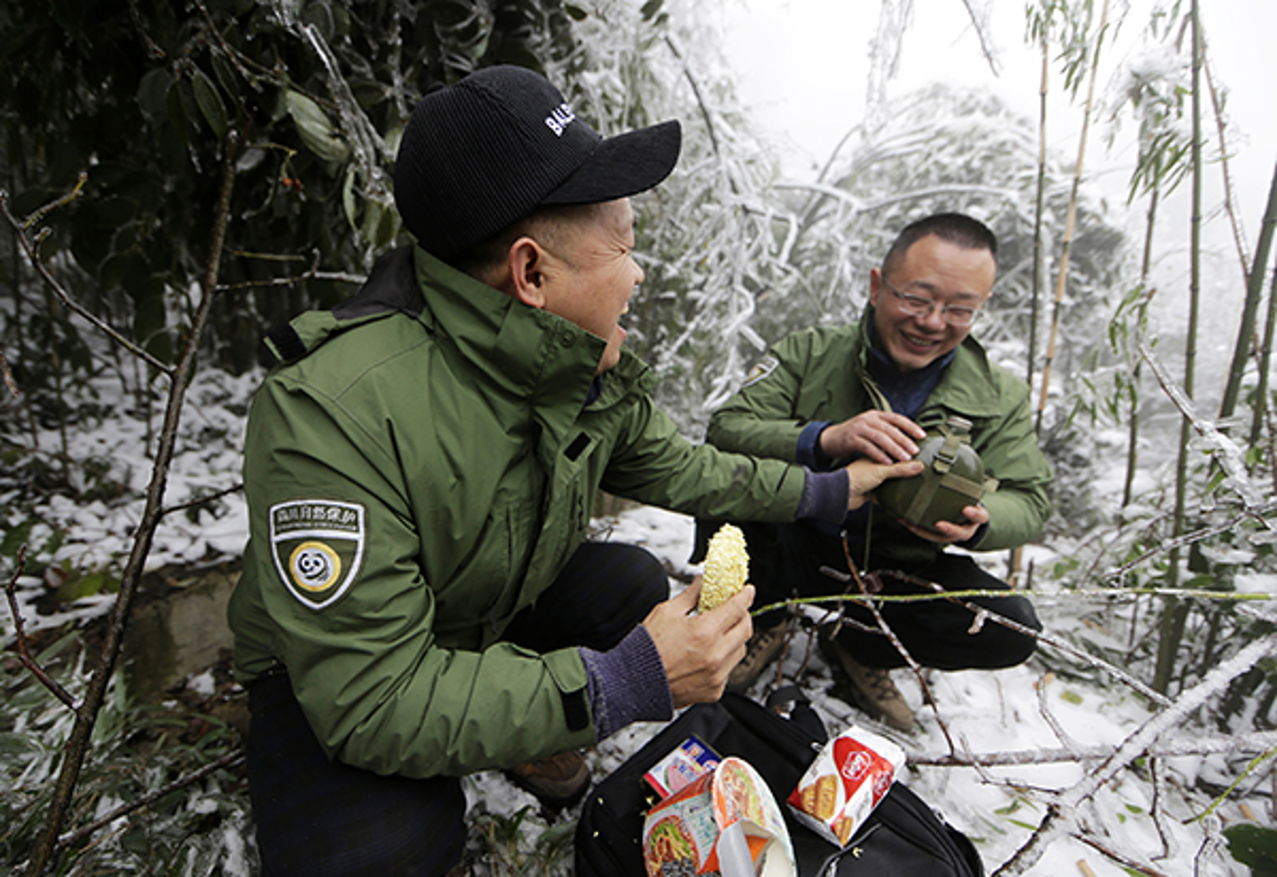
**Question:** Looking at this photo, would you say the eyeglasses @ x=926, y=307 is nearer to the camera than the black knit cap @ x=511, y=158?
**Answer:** No.

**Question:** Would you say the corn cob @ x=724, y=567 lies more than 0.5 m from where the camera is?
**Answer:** Yes.

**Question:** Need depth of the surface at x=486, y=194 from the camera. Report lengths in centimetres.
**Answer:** 60.4 cm.

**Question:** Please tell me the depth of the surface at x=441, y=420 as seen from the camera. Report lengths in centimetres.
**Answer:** 61.9 cm.

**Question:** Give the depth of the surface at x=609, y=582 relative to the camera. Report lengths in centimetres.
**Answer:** 92.1 cm.

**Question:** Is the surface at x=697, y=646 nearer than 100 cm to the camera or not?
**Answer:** Yes.

